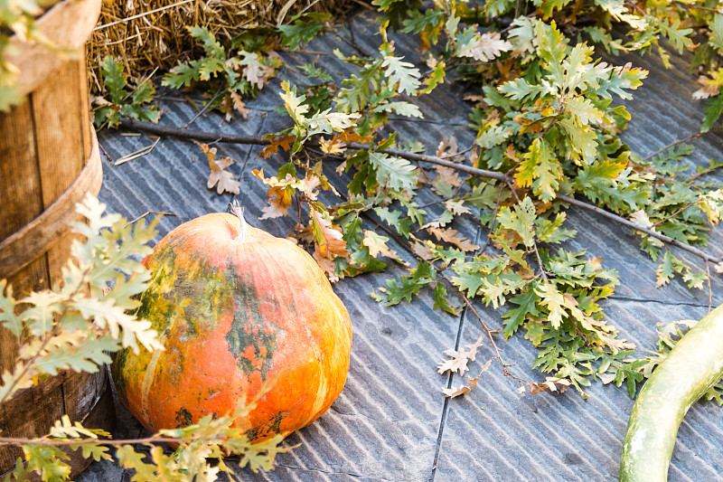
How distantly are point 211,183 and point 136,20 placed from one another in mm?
936

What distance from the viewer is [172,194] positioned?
290cm

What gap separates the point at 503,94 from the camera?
3145 millimetres

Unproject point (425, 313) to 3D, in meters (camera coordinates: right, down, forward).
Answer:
(0.26, 0.30, 2.57)

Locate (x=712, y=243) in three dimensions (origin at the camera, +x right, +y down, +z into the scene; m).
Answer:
(1.58, 0.01, 2.84)

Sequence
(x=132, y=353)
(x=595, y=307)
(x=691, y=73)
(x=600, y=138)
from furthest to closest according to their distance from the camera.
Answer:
(x=691, y=73)
(x=600, y=138)
(x=595, y=307)
(x=132, y=353)

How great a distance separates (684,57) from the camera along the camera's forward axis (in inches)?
143

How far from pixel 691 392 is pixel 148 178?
2.41 m

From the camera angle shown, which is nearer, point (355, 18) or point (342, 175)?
point (342, 175)

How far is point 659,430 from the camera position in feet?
6.61

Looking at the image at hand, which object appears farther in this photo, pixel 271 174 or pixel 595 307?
pixel 271 174

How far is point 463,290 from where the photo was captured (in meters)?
2.59

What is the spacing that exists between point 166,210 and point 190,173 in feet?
0.84

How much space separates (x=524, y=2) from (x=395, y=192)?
4.13 ft

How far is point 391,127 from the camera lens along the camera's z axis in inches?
128

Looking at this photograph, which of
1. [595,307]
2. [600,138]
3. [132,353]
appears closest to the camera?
[132,353]

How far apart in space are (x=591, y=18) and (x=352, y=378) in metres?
2.45

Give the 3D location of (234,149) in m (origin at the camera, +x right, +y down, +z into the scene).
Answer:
(-0.63, -0.45, 3.12)

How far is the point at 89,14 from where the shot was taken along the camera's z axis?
1.25 metres

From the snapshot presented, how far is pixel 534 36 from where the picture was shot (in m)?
2.97

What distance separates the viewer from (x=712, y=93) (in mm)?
3240

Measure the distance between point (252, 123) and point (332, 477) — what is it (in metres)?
1.88

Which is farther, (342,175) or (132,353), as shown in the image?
(342,175)
